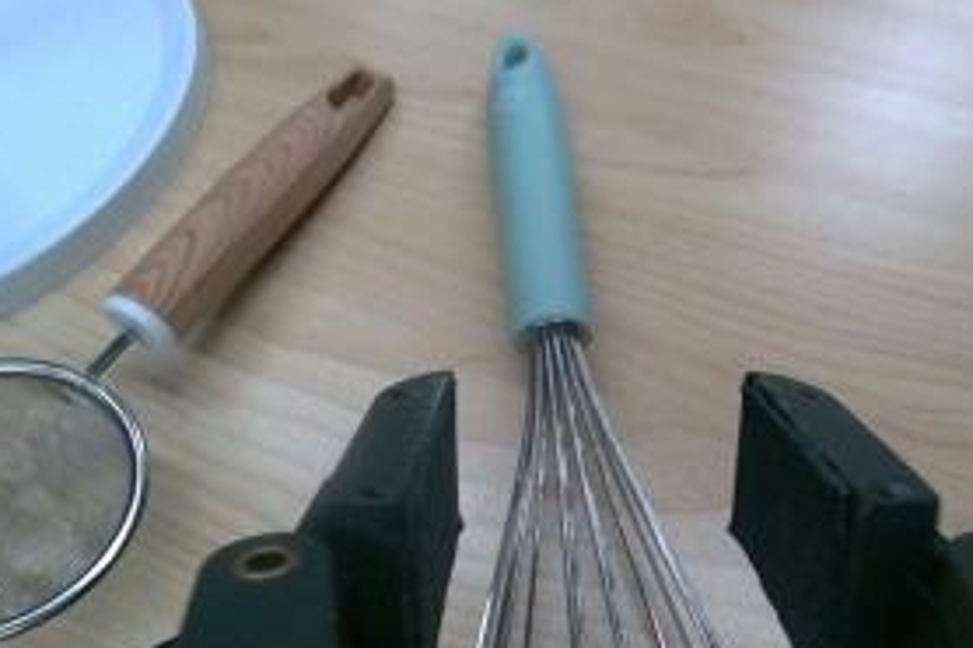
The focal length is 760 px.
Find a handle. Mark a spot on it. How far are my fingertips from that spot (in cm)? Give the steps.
Where the fingertips would meet: pixel (614, 467), depth ≈ 11.2 cm
Handle: pixel (208, 250), depth ≈ 20.2 cm
Forward = object depth - fingertip depth = 20.2 - 11.2 = 9.0 cm
Right of the fingertips ≈ -10.1 cm
Down from the fingertips ≈ -5.1 cm
Total distance = √(forward² + right² + down²) = √(9.0² + (-10.1)² + (-5.1)²) = 14.5 cm
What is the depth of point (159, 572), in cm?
18.6
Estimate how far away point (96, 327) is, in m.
0.22
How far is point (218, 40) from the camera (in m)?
0.28
